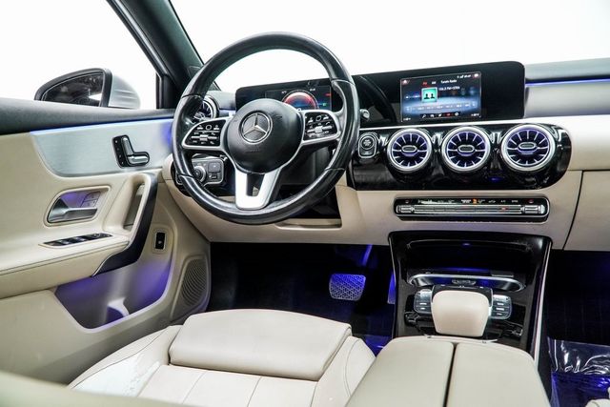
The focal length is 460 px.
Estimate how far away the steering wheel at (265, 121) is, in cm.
86.3
